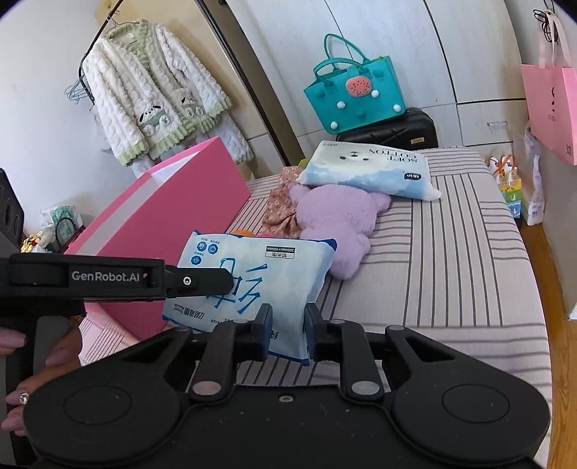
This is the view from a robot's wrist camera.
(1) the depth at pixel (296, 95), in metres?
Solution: About 0.954 metres.
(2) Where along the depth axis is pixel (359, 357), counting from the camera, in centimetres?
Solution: Somewhere near 7.0 centimetres.
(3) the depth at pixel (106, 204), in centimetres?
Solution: 129.6 centimetres or so.
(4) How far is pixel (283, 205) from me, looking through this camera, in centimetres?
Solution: The camera is 28.8 centimetres from pixel (283, 205).
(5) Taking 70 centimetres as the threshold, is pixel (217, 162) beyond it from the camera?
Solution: Nope
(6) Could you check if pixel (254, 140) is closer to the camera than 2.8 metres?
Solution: Yep
